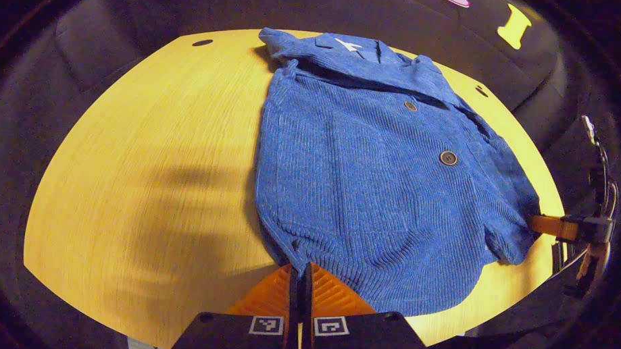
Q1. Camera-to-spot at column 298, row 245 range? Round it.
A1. 14 cm

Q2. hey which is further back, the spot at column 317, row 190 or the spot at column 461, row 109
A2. the spot at column 461, row 109

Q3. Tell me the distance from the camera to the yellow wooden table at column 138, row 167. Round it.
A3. 17 cm

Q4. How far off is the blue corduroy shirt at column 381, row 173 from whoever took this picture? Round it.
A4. 19 cm

